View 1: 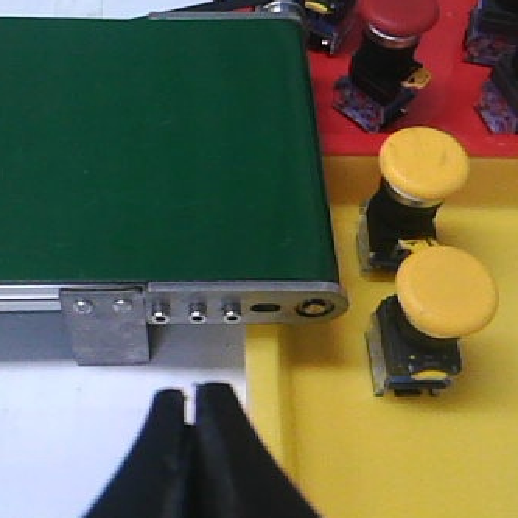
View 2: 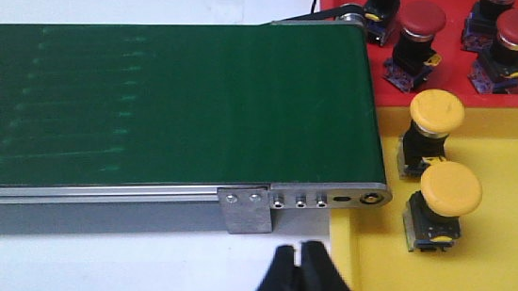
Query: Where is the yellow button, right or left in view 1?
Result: Right.
